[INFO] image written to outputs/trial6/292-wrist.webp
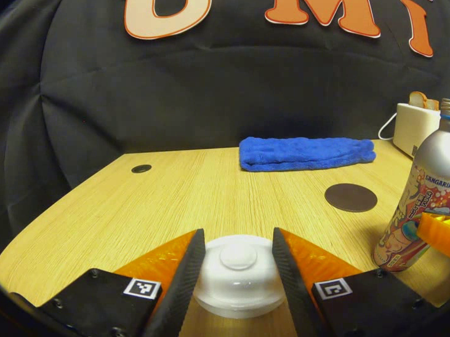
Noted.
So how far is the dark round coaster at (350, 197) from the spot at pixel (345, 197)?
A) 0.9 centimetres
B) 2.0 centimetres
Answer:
A) 0.9 centimetres
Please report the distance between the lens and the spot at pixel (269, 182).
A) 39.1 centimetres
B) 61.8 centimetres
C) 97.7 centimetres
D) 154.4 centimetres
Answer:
A) 39.1 centimetres
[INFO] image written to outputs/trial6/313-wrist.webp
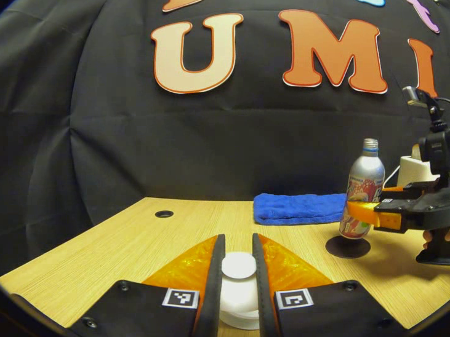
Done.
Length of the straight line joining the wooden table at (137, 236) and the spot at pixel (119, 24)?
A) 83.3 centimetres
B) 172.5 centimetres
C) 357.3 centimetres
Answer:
A) 83.3 centimetres
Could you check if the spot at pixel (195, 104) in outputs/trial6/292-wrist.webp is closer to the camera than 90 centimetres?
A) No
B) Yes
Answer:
B) Yes
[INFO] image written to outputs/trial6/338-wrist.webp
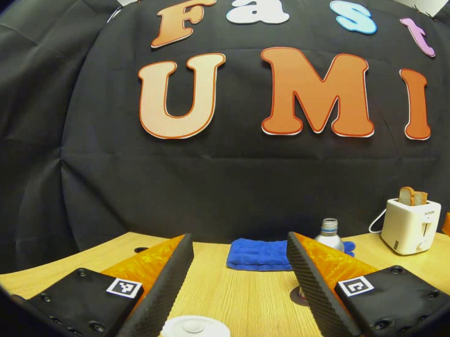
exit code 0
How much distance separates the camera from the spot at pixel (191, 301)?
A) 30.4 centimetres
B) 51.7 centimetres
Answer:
A) 30.4 centimetres
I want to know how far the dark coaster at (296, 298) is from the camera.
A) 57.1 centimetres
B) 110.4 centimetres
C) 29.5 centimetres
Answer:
C) 29.5 centimetres
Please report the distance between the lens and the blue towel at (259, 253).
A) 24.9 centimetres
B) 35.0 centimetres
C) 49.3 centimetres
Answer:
C) 49.3 centimetres
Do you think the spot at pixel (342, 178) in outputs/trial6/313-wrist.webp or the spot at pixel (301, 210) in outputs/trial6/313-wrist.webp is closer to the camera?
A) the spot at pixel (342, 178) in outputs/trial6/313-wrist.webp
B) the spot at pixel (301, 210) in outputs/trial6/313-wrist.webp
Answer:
B) the spot at pixel (301, 210) in outputs/trial6/313-wrist.webp
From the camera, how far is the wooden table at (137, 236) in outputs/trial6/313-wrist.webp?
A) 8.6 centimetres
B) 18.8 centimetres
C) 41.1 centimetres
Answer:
C) 41.1 centimetres
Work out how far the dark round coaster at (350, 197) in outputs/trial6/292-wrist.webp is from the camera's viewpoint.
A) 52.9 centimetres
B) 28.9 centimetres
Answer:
B) 28.9 centimetres
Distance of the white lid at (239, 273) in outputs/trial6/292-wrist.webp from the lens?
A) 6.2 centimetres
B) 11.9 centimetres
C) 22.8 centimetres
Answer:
B) 11.9 centimetres
